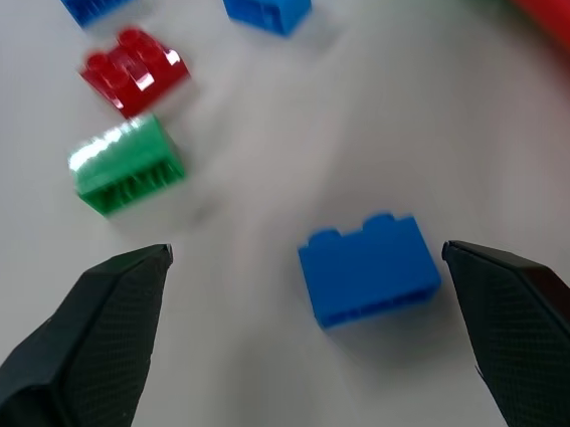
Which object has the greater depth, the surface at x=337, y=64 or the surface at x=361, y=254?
the surface at x=337, y=64
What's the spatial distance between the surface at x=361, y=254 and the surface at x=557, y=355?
54 millimeters
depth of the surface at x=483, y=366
81 millimeters
